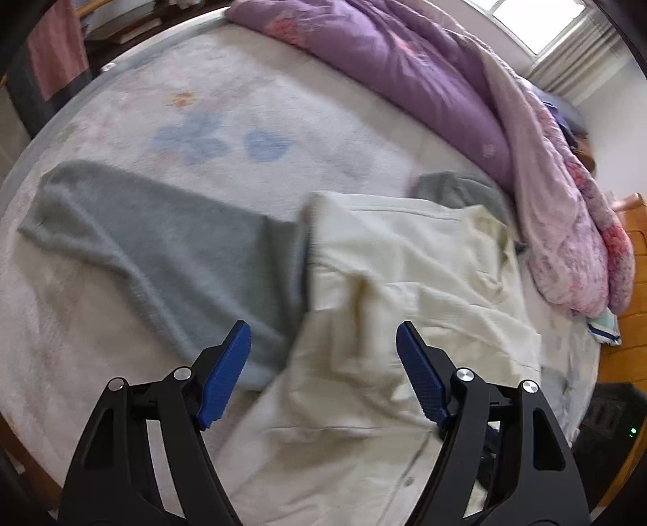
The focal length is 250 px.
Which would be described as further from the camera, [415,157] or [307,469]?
[415,157]

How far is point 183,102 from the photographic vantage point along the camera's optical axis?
259mm

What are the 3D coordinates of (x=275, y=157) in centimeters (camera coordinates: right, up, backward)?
(-6.1, 12.4, -27.3)

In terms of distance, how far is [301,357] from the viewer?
0.655 feet

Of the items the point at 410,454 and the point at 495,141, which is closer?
the point at 410,454

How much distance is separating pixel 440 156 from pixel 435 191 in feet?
0.327

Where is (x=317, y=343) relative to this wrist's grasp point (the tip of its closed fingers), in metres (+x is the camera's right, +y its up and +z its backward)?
(-0.007, -0.034, -0.072)

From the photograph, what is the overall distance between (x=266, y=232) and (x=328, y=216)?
6.4 centimetres

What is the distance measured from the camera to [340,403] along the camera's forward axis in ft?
0.611

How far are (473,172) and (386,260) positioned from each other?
0.313 m

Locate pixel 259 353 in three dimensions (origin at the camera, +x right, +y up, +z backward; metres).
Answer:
(-0.061, -0.084, -0.209)

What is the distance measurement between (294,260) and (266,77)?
0.311 metres

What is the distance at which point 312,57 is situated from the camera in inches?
14.05

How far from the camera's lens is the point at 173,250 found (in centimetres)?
21.1

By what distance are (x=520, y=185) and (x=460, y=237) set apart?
0.286 metres

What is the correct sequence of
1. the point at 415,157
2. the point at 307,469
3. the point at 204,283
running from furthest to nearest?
the point at 415,157, the point at 204,283, the point at 307,469

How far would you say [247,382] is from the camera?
0.653 feet

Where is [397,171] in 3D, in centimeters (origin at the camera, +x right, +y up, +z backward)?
(10.0, 12.7, -32.4)

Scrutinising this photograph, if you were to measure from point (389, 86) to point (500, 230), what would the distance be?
0.317 metres

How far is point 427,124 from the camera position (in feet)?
1.270

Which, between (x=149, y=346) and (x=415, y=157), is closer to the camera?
(x=149, y=346)

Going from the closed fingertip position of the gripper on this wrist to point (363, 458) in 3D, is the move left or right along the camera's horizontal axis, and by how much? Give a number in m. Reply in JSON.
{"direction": "right", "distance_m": 0.034}

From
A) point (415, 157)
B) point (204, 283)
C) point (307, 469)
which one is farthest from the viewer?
point (415, 157)

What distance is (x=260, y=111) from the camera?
0.944 feet

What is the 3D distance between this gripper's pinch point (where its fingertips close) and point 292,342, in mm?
103

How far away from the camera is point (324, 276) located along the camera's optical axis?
0.693ft

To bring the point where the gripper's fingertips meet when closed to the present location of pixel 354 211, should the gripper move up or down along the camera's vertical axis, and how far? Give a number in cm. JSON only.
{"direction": "up", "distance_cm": 8.8}
